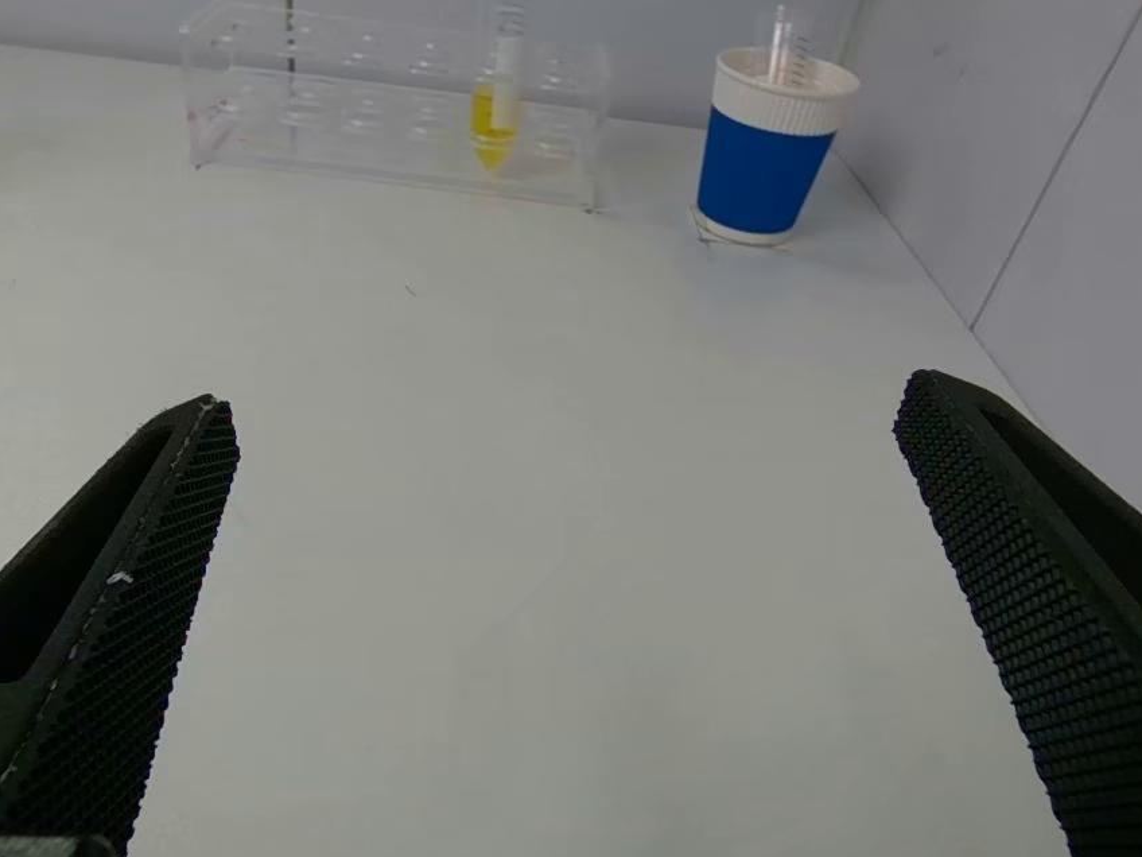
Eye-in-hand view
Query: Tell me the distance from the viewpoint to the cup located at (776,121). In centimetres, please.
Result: 46 centimetres
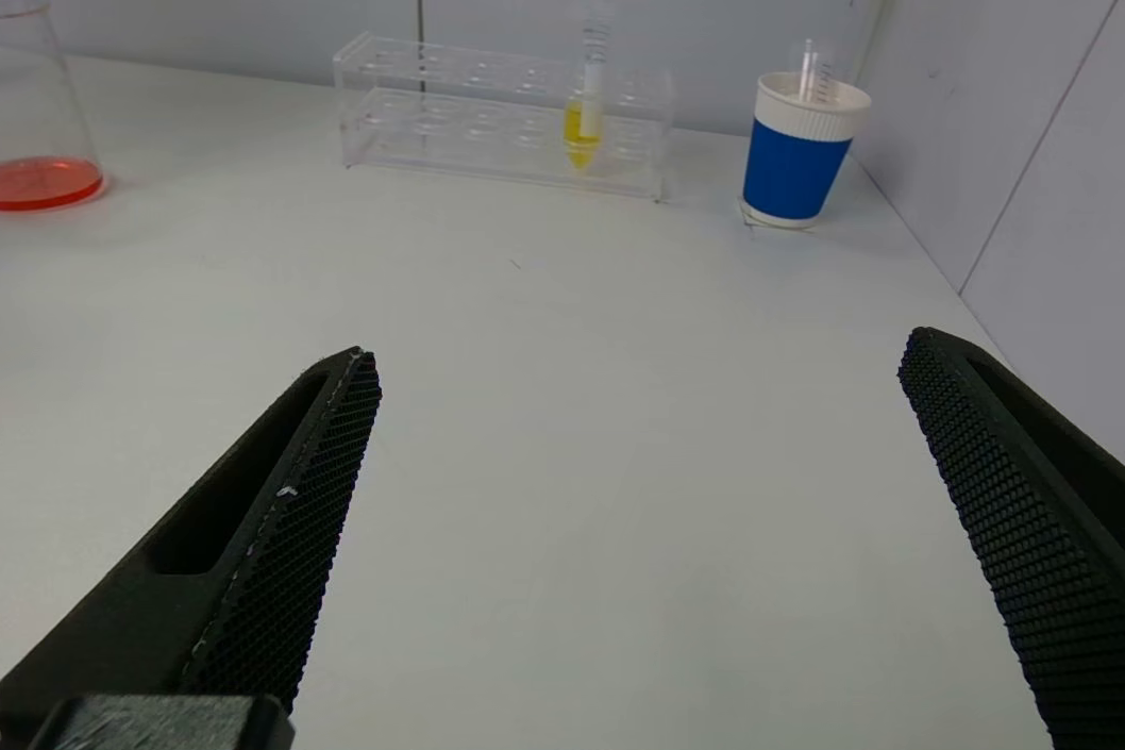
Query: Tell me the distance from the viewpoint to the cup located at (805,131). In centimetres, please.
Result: 46 centimetres
